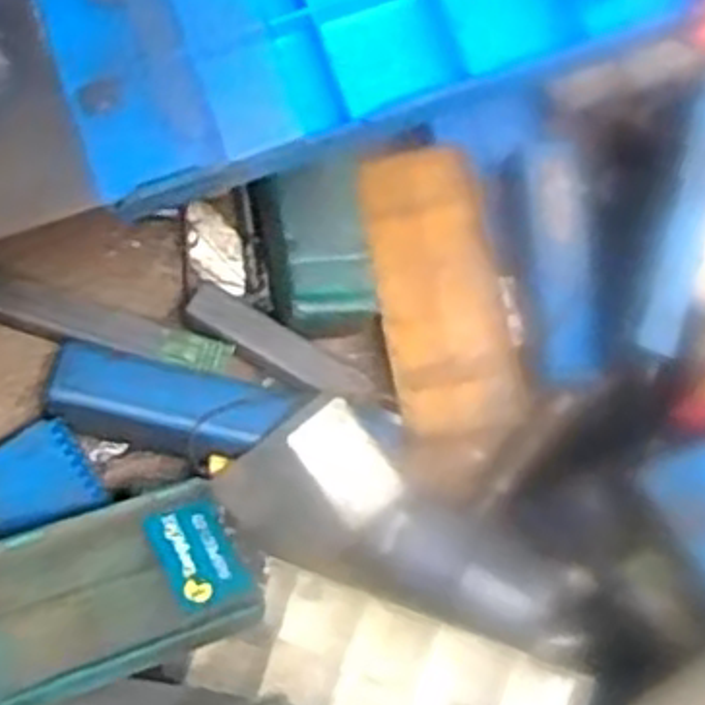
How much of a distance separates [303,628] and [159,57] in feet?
0.552

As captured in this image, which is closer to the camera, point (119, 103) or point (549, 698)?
point (119, 103)

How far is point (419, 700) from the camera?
0.284m

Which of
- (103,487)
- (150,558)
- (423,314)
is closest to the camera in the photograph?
(150,558)

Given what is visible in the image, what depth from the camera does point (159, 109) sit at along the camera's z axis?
17.7cm

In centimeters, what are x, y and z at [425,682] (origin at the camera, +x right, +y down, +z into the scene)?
(1.8, 8.2, 28.5)

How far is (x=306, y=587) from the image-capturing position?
0.976 feet

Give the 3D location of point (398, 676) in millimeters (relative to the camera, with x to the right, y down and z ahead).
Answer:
(11, 81, 287)

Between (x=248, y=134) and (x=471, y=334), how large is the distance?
0.565ft

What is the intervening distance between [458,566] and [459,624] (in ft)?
0.065

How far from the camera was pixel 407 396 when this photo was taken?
0.340 m

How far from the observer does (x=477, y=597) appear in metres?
0.297

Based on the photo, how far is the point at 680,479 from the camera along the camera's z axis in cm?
29.1

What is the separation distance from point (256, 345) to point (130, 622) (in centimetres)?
10.1

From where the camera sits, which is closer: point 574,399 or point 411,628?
point 411,628

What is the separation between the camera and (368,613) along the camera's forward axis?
293 millimetres

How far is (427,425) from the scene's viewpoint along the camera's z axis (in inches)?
13.21

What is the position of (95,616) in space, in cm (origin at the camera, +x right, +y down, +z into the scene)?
(-6.2, 6.4, 27.2)

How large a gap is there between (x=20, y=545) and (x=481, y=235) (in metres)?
0.162

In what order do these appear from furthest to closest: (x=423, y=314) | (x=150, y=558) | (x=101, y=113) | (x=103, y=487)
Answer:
(x=423, y=314) > (x=103, y=487) > (x=150, y=558) > (x=101, y=113)

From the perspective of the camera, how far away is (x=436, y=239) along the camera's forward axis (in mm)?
348

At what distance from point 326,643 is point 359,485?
0.042 meters
